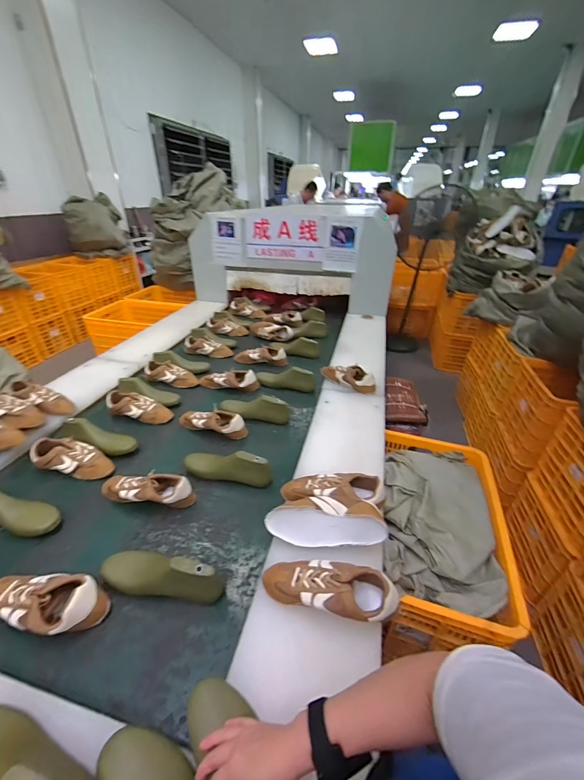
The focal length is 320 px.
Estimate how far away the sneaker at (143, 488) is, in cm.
85.3
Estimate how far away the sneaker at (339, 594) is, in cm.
60.1
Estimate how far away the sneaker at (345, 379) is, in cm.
130.4
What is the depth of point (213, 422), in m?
1.07
